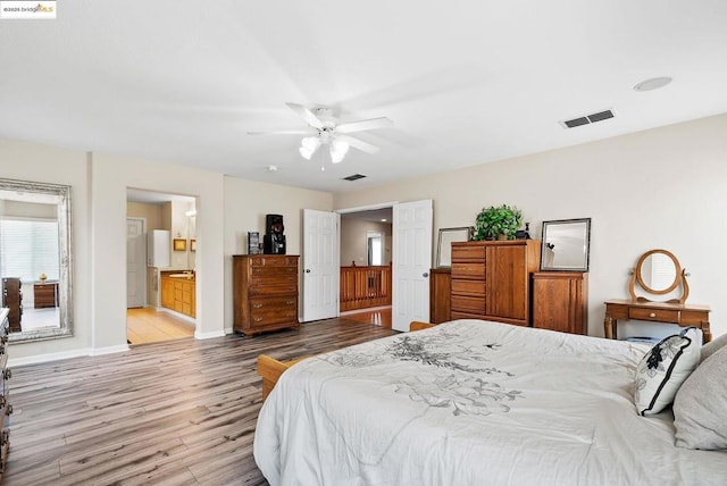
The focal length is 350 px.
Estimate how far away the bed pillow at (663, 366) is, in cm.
131.2
